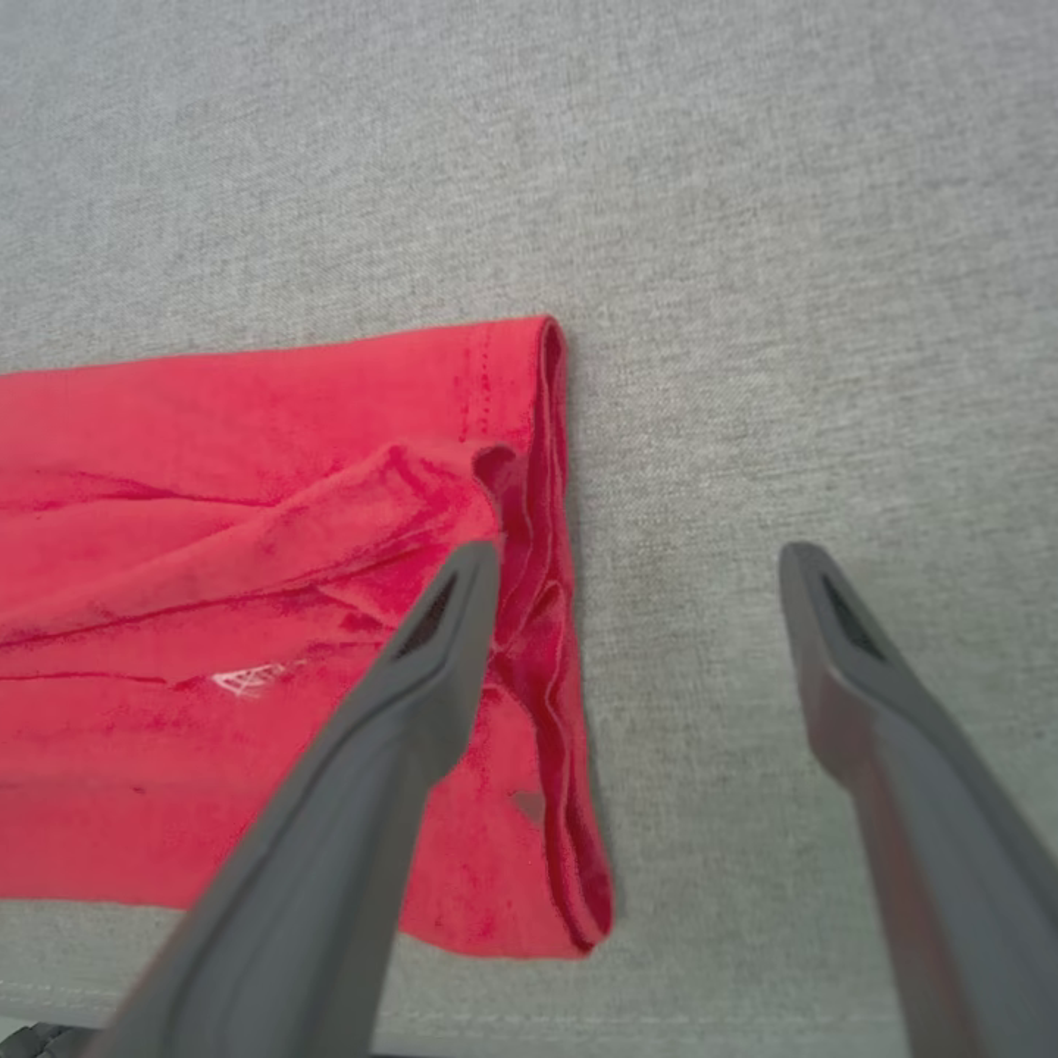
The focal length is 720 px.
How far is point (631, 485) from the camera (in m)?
0.156
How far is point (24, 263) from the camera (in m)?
0.217
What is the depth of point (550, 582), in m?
0.152
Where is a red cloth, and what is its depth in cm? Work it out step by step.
Pixel: (62, 578)
Endpoints: (106, 367), (153, 902)
Size in the image = sqrt((153 - 106)^2 + (902 - 367)^2) = 537 px
Real size ≈ 13.4 cm
Distance from the camera = focal length * real size / size in the image = 720 * 13.4 / 537 = 18.0 cm
